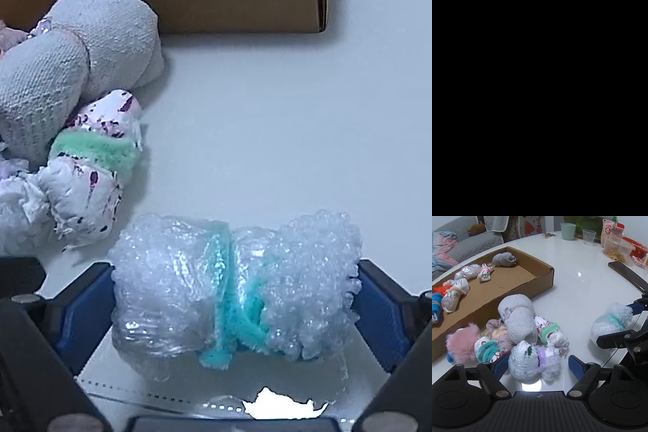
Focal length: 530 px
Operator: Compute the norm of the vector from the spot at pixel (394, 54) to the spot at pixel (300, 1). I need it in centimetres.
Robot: roughly 5.2 centimetres
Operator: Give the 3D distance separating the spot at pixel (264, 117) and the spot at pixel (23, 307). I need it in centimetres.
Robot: roughly 16.0 centimetres
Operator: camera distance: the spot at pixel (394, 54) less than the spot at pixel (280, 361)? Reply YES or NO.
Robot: NO
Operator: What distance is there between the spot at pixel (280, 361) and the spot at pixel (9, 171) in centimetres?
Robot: roughly 12.6 centimetres
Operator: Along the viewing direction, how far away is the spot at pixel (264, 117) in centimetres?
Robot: roughly 23.3 centimetres
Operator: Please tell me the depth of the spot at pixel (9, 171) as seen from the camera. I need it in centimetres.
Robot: roughly 20.1 centimetres
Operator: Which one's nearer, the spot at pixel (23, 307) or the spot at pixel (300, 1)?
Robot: the spot at pixel (23, 307)
